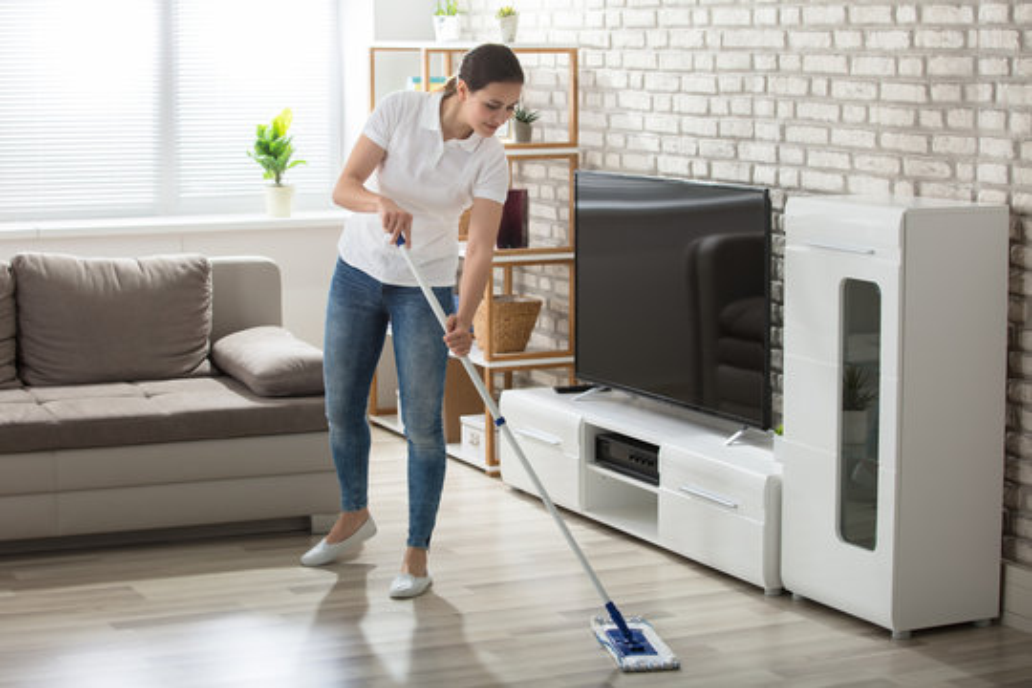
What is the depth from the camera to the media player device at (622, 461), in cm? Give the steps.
Opposite edges: (593, 446), (658, 466)
Physical span parallel to the image plane ≈ 20.5 cm
Span in pixels = √((658 − 593)² + (466 − 446)²) = 68 px
Focal length ≈ 1590 px
Depth = focal length × physical span / span in pixels = 1590 × 20.5 / 68 = 479.3 cm
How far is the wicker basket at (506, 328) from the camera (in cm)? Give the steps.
Opposite edges: (477, 322), (537, 322)
Physical span parallel to the image plane ≈ 21.3 cm
Span in pixels = 537 − 477 = 60 px
Depth = focal length × physical span / span in pixels = 1590 × 21.3 / 60 = 564.5 cm
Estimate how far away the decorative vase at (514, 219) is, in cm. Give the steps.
Opposite edges: (513, 188), (512, 249)
Physical span parallel to the image plane ≈ 21.2 cm
Span in pixels = √((513 − 512)² + (249 − 188)²) = 61 px
Depth = focal length × physical span / span in pixels = 1590 × 21.2 / 61 = 552.6 cm
